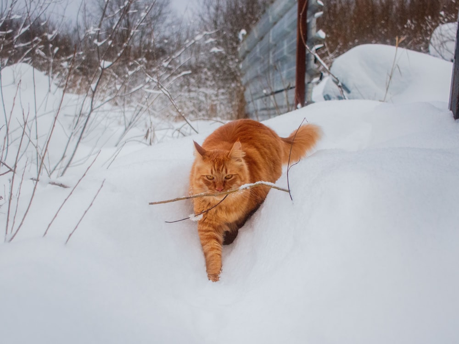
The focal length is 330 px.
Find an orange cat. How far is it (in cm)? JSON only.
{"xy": [237, 170], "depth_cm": 77.7}
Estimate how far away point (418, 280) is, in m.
0.40
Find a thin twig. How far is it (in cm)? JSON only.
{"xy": [221, 193], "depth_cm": 58.9}
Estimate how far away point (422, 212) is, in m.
0.44
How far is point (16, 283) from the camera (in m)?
0.42
